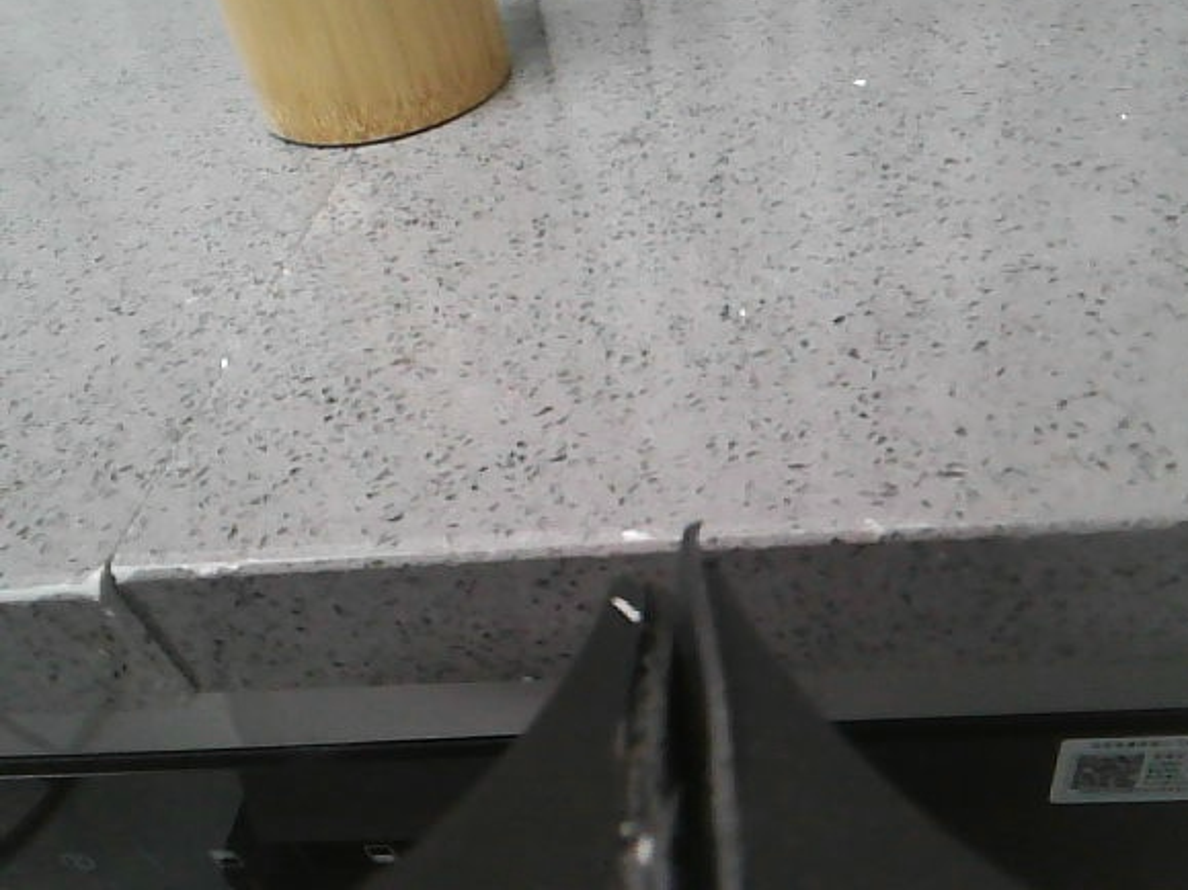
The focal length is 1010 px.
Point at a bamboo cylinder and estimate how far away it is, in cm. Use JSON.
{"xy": [347, 11], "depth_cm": 27.8}
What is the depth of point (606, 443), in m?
0.188
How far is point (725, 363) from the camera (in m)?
0.201
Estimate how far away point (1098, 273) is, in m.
0.205
